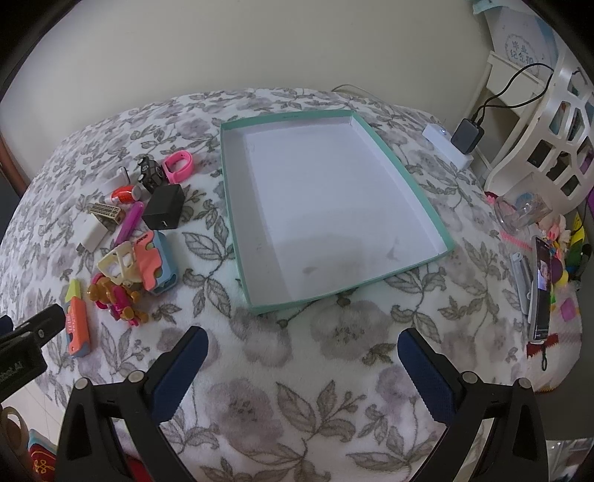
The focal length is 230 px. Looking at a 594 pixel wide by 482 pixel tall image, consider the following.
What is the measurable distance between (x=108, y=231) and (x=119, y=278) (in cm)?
11.6

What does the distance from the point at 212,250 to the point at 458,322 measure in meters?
0.288

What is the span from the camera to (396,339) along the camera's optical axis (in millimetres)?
200

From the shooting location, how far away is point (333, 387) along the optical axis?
0.586 ft

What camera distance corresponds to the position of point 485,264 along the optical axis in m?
0.247

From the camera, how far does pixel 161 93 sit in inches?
15.57

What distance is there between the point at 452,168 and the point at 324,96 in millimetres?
310

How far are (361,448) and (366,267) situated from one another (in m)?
0.184

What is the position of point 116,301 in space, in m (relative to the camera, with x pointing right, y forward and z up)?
(-0.179, 0.165, -0.039)

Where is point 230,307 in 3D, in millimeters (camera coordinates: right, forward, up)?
(-66, 205, -43)

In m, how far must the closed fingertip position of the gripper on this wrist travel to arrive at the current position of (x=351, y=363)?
0.093

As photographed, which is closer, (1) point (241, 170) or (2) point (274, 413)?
(2) point (274, 413)

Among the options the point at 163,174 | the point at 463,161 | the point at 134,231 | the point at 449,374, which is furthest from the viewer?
the point at 463,161

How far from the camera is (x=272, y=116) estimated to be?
30.9 centimetres

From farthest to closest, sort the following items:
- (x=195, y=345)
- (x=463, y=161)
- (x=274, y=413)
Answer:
(x=463, y=161)
(x=274, y=413)
(x=195, y=345)

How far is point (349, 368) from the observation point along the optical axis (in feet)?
0.613

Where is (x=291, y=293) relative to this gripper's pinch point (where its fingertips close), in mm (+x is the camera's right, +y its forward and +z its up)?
(-11, 84, 6)

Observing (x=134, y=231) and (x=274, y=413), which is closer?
(x=274, y=413)

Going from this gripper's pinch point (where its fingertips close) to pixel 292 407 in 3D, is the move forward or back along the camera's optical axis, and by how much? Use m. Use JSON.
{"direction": "forward", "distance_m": 0.039}

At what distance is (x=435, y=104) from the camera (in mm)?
431

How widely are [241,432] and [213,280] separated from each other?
14.8 cm

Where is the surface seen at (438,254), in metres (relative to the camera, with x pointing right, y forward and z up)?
(0.153, 0.222, 0.007)

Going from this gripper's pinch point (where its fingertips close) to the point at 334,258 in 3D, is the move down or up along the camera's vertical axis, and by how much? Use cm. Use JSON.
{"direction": "up", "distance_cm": 4.0}

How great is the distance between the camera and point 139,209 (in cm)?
24.0

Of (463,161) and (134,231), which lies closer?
(134,231)

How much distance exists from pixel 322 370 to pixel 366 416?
0.063m

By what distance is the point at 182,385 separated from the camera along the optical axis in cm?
7.5
